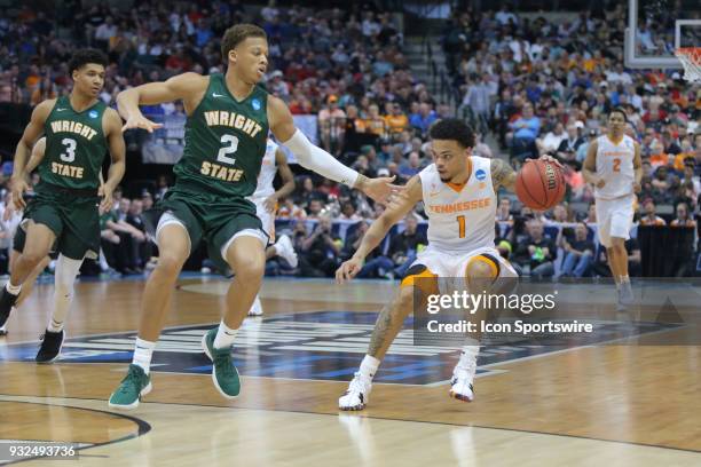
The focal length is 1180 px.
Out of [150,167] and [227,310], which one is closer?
[227,310]

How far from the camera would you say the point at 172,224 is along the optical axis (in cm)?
661

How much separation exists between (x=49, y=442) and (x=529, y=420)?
2.44m

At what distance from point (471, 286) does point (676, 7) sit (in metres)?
12.3

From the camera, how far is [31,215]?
28.1 feet

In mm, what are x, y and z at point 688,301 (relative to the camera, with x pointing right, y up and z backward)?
(4067, -819, -14211)

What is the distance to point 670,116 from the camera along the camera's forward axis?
840 inches

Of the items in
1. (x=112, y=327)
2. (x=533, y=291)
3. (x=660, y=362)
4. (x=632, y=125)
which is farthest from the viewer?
(x=632, y=125)

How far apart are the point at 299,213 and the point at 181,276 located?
2.24m

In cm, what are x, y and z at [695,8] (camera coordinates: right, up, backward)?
(551, 359, -1886)

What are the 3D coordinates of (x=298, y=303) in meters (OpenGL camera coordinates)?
(-0.62, -0.84, -14.13)

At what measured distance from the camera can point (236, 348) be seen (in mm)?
9469

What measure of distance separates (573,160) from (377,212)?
347cm

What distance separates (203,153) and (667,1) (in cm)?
1265

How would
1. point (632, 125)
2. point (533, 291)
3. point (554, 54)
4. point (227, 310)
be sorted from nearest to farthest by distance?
point (227, 310), point (533, 291), point (632, 125), point (554, 54)

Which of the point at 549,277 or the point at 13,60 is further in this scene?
the point at 13,60

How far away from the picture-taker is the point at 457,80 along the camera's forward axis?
84.2 ft

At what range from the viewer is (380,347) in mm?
6824

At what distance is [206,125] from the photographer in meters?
6.77

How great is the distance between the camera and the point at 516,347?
380 inches

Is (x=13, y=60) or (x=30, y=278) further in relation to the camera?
(x=13, y=60)

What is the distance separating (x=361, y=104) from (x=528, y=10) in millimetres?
7409

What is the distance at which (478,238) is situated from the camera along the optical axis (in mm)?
7117
